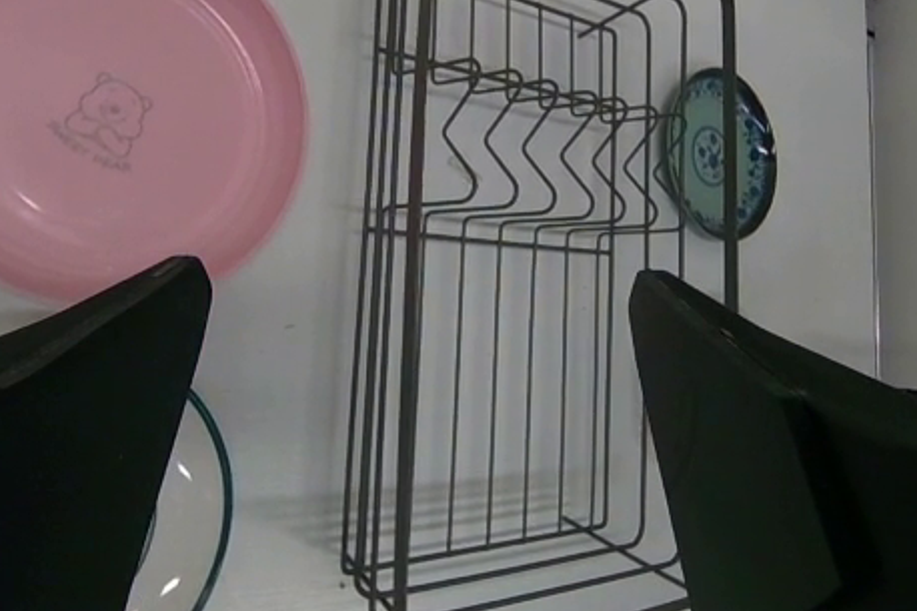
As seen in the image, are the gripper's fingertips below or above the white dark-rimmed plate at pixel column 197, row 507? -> above
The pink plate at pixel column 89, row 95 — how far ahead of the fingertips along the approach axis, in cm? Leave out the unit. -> 20.2
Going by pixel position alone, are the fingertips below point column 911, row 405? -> no
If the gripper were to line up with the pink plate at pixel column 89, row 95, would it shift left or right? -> left
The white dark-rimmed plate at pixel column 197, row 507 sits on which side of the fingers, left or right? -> left
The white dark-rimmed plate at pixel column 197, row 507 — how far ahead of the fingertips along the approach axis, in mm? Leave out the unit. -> 47
